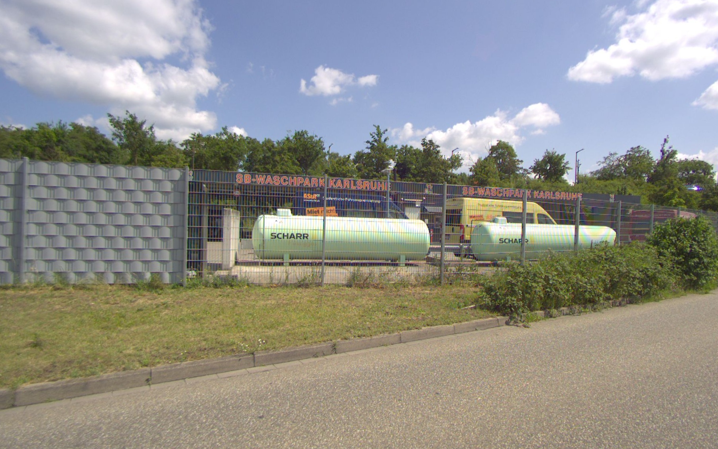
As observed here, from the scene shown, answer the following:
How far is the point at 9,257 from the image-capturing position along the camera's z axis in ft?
21.5

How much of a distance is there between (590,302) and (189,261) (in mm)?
7942

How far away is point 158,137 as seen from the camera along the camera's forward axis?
2510 inches

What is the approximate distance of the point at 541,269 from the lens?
736cm

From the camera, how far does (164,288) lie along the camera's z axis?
6.64 meters

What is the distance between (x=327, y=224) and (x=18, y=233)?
6.79m

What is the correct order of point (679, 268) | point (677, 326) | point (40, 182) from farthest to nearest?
point (679, 268) → point (40, 182) → point (677, 326)

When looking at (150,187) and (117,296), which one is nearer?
(117,296)

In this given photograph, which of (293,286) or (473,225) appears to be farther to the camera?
(473,225)

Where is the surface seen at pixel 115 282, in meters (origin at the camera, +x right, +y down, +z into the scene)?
(-4.28, 0.99, 6.91)

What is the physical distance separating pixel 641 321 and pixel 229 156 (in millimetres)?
57136

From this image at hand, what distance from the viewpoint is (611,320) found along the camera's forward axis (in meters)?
6.56

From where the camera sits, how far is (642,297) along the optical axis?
8810 millimetres

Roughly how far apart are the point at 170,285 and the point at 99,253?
130 centimetres

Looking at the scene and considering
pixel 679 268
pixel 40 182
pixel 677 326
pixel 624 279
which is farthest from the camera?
pixel 679 268

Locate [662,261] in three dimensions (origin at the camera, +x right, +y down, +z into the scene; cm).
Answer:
(785, 93, 1012)

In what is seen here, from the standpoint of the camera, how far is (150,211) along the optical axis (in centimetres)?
702

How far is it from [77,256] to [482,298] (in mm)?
7085

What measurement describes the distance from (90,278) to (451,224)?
40.9 ft

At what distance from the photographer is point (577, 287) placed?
306 inches

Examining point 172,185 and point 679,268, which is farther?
point 679,268

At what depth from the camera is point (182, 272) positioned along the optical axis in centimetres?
716

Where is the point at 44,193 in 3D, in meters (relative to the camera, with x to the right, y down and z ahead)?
(-5.31, -0.49, 6.64)
